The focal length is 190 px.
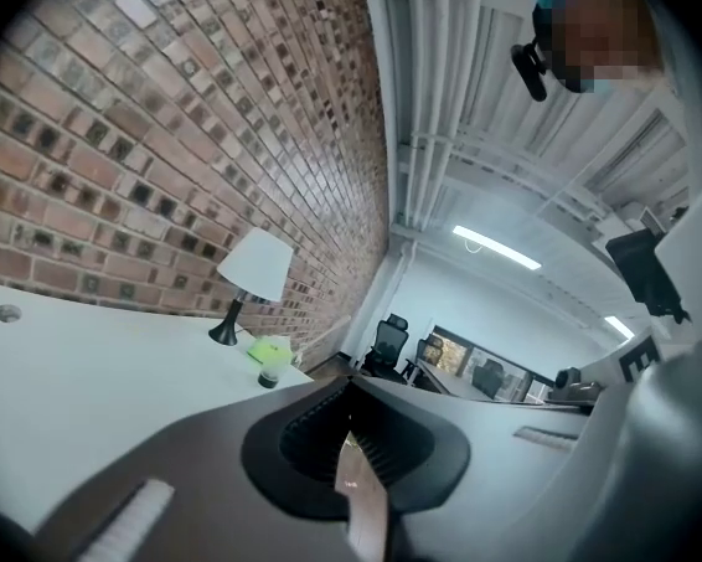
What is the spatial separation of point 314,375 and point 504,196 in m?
3.02

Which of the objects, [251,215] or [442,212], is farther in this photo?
[442,212]

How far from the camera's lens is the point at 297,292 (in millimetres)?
1136

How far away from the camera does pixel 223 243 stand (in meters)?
0.55

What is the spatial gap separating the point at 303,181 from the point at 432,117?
117.1 cm

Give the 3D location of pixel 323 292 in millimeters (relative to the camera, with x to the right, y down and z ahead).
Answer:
(-229, 92, 1523)

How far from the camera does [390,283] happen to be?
344.4 cm

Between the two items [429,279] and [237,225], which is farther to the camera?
[429,279]

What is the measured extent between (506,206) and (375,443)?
245.8cm

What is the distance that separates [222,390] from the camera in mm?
310

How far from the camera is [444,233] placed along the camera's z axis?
295.9cm

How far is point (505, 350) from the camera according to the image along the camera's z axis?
280.9cm

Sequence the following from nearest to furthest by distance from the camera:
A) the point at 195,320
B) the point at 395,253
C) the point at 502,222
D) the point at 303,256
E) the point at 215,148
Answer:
the point at 215,148 < the point at 195,320 < the point at 303,256 < the point at 502,222 < the point at 395,253

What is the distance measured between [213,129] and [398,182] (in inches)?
95.19

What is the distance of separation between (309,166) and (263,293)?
24.56 inches

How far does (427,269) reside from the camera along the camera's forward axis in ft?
11.28

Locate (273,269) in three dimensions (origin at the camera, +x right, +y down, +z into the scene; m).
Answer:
(-0.219, -0.032, 0.506)

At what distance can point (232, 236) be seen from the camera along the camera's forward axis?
1.866 ft

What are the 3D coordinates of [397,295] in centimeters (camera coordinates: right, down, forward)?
(86.4, 27.6, 342.5)

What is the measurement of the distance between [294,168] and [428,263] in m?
3.27

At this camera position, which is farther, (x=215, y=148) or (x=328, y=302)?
(x=328, y=302)

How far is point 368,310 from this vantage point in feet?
11.39

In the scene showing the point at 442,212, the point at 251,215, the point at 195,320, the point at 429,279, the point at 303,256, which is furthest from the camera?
the point at 429,279
